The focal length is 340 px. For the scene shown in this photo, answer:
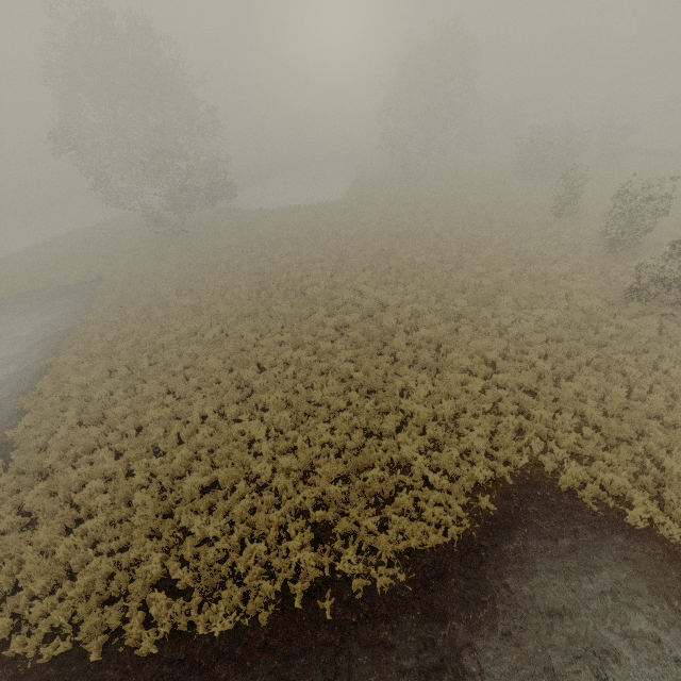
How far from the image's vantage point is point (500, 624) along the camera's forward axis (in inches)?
276

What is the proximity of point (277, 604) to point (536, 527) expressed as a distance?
254 inches

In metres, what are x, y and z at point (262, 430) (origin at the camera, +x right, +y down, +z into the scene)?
(-2.63, 3.02, 11.43)

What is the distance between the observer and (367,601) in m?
7.59

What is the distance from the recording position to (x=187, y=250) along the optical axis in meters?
31.4

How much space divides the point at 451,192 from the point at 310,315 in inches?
930

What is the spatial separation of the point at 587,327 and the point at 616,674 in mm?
11482

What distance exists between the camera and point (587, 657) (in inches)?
255

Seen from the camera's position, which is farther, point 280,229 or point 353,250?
point 280,229

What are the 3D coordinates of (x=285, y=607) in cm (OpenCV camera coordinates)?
(-124, 603, 770)

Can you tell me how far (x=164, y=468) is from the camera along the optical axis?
11.0 m

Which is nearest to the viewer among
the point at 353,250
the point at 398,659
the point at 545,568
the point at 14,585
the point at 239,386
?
the point at 398,659

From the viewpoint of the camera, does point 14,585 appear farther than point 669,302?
No

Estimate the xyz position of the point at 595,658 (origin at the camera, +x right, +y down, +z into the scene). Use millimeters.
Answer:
(4827, 6016, 6449)

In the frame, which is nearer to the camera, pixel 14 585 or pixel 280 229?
pixel 14 585

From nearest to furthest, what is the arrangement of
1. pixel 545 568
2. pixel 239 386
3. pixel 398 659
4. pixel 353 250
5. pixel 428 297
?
pixel 398 659
pixel 545 568
pixel 239 386
pixel 428 297
pixel 353 250

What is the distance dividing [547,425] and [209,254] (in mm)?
26805

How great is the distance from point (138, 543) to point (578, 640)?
1033 cm

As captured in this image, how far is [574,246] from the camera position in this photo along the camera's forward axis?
19.6m

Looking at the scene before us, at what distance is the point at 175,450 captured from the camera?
448 inches

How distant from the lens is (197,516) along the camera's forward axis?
31.0 ft
